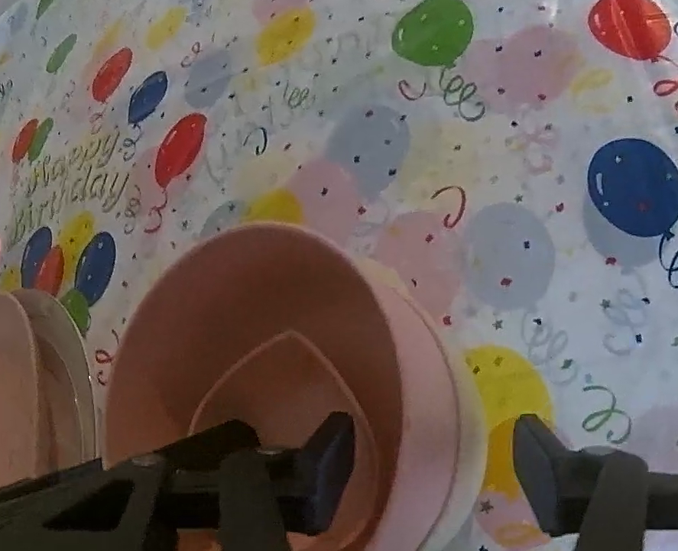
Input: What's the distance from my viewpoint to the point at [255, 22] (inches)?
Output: 14.0 inches
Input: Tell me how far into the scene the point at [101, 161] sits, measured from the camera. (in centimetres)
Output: 38.6 centimetres
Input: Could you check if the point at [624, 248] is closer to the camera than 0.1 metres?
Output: no
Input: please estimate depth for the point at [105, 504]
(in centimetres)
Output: 8.2 centimetres
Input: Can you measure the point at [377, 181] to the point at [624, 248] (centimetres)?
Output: 11.6 centimetres
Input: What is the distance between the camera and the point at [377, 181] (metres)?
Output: 0.263 metres
